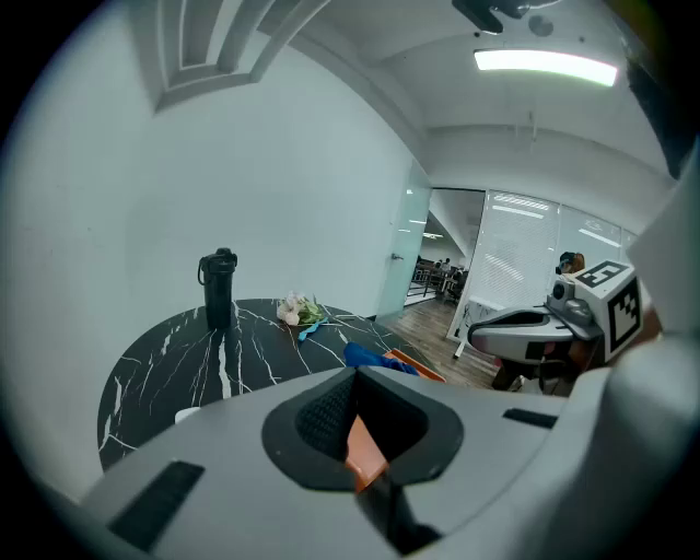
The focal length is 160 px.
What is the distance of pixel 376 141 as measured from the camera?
1.42 m

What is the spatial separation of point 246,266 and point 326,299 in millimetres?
786

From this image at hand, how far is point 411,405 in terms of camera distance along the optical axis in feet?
0.20

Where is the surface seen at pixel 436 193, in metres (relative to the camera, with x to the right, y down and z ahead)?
(1.552, -1.649, 2.614)

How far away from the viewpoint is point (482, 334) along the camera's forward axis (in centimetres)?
14.3

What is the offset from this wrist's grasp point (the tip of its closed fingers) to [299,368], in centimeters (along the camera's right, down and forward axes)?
(-12.7, 13.8, 22.9)

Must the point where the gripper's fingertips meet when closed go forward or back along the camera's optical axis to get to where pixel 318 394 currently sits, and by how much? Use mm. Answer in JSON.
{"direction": "back", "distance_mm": 37}

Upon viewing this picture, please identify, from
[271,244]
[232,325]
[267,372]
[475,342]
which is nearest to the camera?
[475,342]

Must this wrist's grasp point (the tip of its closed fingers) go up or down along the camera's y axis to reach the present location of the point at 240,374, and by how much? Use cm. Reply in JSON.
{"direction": "down", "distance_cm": 13.0}

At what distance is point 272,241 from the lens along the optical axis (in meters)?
1.06

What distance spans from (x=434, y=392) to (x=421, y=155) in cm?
319.4

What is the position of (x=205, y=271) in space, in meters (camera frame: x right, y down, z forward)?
(-0.362, -0.028, 0.329)

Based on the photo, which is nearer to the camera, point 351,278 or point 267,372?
point 267,372

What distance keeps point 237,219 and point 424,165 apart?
2.88 metres

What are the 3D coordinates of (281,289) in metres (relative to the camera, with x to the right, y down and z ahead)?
(-0.540, 0.049, 1.212)

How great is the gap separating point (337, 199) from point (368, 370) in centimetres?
145.4

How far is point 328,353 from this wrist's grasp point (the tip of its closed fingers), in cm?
34.0

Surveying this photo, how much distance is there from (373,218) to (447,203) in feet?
6.62

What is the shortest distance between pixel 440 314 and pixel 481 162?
2889 mm

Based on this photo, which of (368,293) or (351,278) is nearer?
(351,278)

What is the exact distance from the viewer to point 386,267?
210.3 cm

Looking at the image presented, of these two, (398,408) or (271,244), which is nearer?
(398,408)

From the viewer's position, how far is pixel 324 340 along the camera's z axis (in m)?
0.47

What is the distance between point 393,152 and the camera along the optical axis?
5.312ft

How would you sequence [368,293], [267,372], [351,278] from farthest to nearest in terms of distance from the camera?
[368,293] > [351,278] > [267,372]

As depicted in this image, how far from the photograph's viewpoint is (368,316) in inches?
83.83

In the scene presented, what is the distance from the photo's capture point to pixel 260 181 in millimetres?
874
